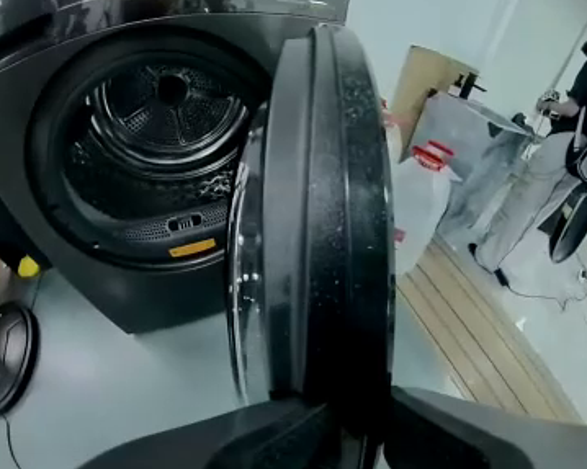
### Say whether the point at (488, 214) sits closer to the lens than the door located at (321, 218) does. (yes/no)
No

### From where this photo was taken, how far away is the point at (156, 218)?
538mm

### Give the depth of the point at (206, 257) relative to the camera.
585mm

### Which of these two is further from the camera: the point at (571, 229), the point at (512, 62)?
The point at (512, 62)

### Give me the depth of the point at (465, 342).
751mm

### Give me the depth of the point at (167, 415).
533mm

### Distance of the door located at (321, 218) relative to the point at (512, 62)?
2254mm

